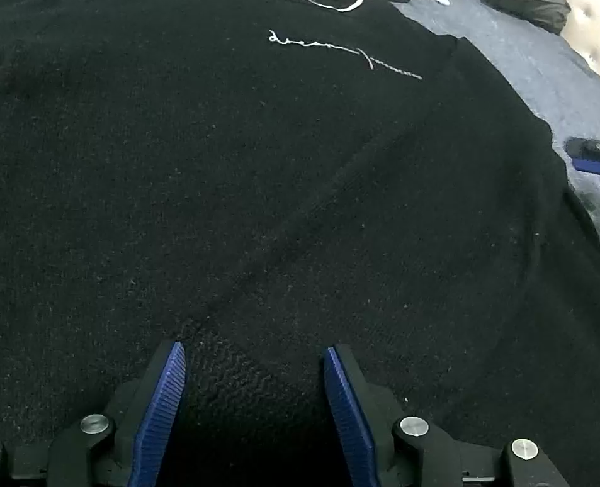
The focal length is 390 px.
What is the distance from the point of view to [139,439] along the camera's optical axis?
68mm

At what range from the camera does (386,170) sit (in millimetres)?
193

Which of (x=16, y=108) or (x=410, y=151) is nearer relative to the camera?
(x=16, y=108)

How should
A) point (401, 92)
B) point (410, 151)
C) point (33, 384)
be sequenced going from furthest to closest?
point (401, 92) > point (410, 151) > point (33, 384)

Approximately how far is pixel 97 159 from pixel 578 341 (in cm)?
27.8

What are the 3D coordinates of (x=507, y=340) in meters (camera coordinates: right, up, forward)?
(0.103, -0.047, 0.167)

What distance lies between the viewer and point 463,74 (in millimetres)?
308

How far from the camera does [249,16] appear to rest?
244mm

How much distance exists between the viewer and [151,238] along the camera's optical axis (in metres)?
0.129

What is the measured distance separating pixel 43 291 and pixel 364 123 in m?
0.180

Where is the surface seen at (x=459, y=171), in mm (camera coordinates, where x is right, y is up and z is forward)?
(98, 44, 220)

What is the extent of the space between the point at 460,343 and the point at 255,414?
9.5 centimetres

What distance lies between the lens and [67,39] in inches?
6.31

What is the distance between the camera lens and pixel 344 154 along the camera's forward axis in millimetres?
188

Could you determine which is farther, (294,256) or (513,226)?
(513,226)

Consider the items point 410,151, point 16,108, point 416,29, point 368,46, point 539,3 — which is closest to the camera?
point 16,108

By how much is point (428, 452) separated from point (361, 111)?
0.622 feet

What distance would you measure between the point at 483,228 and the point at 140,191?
17.7cm

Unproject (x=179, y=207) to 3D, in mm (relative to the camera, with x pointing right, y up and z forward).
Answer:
(-45, 14, 140)

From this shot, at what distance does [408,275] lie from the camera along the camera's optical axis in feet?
0.534

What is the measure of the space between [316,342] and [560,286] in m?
0.183

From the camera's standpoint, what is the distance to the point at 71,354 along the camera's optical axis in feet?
0.326

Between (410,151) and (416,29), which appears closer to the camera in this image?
(410,151)
